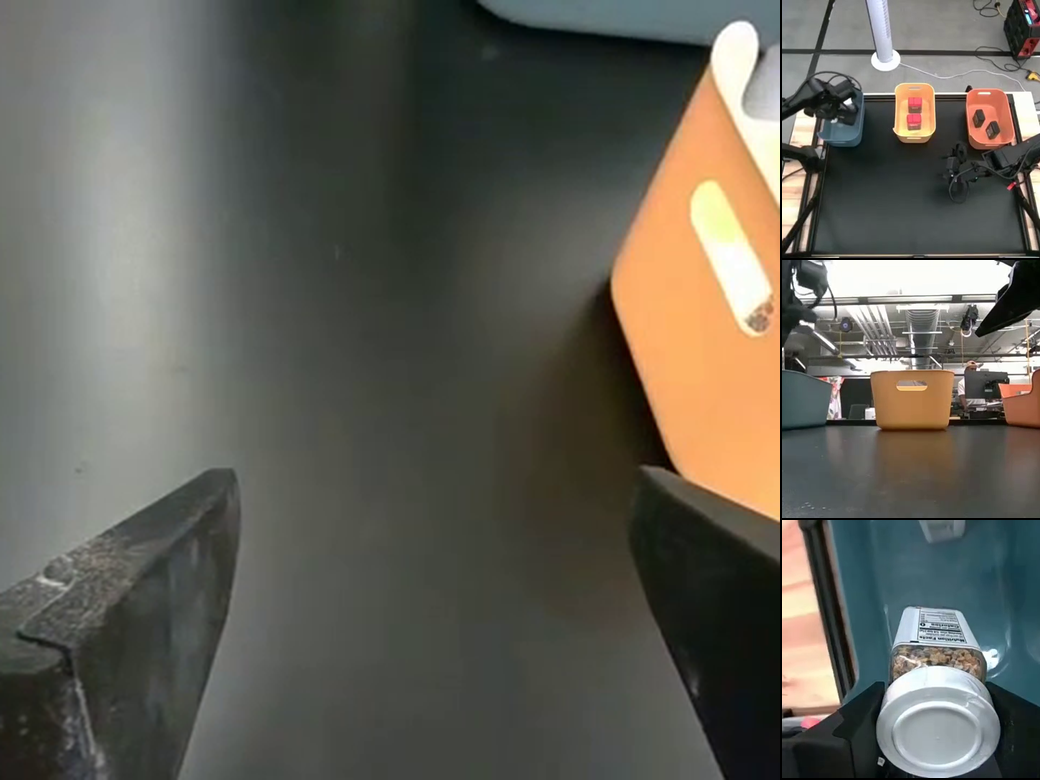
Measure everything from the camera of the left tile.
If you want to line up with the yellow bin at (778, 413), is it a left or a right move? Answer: right
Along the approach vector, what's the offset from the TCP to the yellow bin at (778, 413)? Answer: 11.4cm
